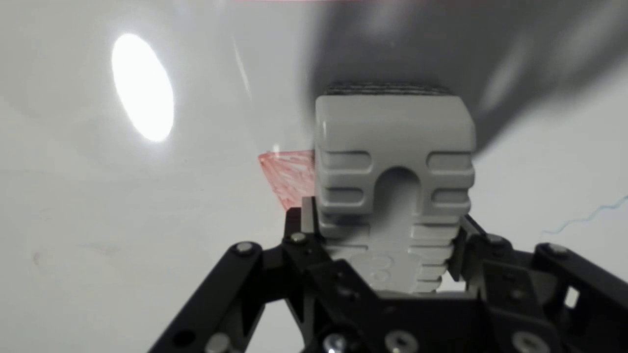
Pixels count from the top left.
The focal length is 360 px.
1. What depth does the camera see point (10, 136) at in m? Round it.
0.18 m
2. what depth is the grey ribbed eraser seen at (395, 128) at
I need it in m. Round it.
0.12 m
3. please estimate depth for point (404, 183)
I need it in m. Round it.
0.13 m
